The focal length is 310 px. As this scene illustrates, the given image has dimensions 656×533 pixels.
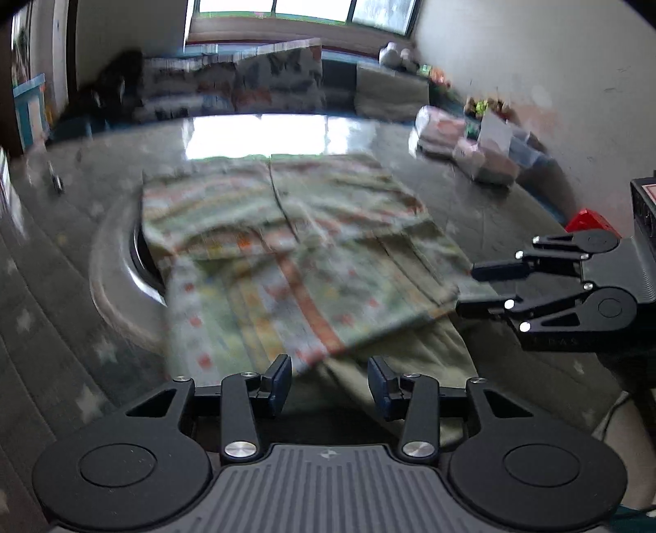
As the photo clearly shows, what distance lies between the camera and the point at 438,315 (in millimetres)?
234

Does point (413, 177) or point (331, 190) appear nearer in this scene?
point (331, 190)

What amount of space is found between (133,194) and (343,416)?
0.340m

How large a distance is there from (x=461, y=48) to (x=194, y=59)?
204.2 cm

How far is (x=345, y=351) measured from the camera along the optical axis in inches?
7.82

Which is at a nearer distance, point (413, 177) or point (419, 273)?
point (419, 273)

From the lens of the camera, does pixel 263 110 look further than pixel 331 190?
Yes

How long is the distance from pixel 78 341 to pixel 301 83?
1919 millimetres

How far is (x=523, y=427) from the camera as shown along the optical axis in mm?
60

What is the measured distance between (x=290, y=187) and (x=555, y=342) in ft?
1.052

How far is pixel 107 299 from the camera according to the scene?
0.206 metres

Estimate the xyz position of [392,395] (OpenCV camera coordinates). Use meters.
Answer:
(0.021, 0.036, 0.097)

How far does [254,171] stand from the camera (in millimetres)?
373

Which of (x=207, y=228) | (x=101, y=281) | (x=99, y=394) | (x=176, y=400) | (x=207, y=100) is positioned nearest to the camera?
(x=176, y=400)

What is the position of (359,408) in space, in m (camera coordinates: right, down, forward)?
(0.019, 0.080, 0.192)

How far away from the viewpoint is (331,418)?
0.604ft

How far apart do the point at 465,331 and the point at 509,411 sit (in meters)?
0.195

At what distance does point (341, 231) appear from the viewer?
314mm

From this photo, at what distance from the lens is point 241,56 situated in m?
1.357

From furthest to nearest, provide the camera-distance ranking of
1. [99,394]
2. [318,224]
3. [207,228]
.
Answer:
[318,224] > [207,228] > [99,394]

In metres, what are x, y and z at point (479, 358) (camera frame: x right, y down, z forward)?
(0.129, 0.060, 0.237)

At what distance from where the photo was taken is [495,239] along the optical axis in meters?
0.376

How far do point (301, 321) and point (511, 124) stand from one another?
1.937 m
